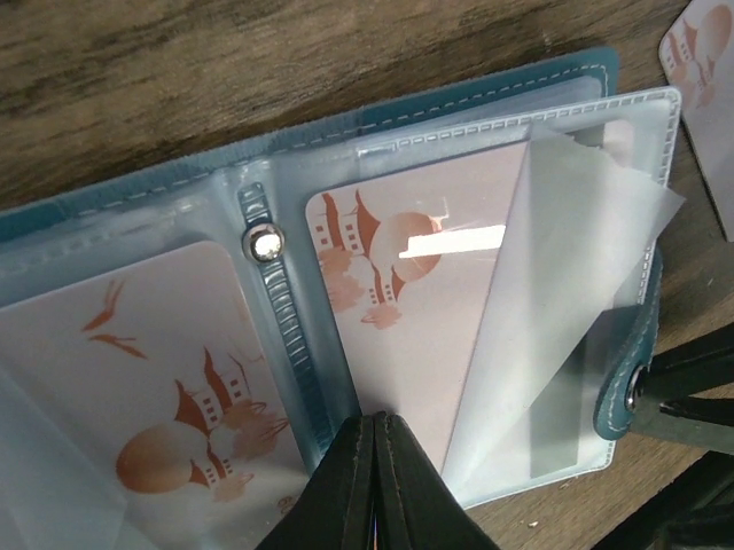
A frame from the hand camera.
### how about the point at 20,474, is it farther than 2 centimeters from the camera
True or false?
True.

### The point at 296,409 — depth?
7.7 centimeters.

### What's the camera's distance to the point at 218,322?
6.2 centimeters.

